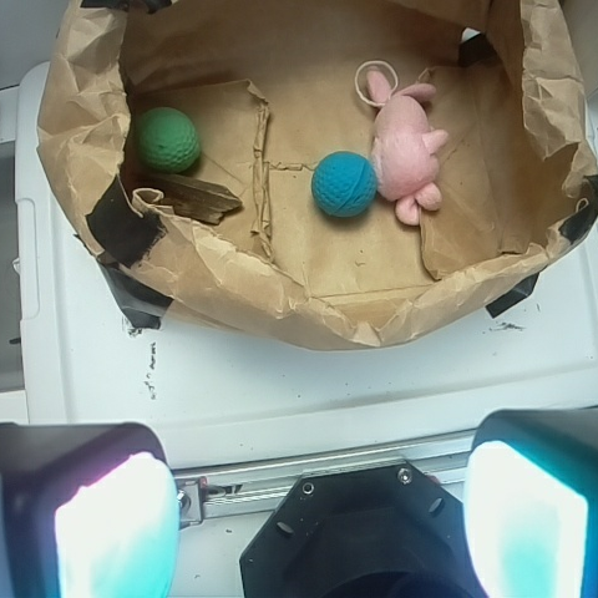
**Suppose the planner flips the frame vertically. Which side, left or right, holds the pink bunny?**
Right

**If the image were cropped to keep only x < width / 2, would the pink bunny be cut out?**
Yes

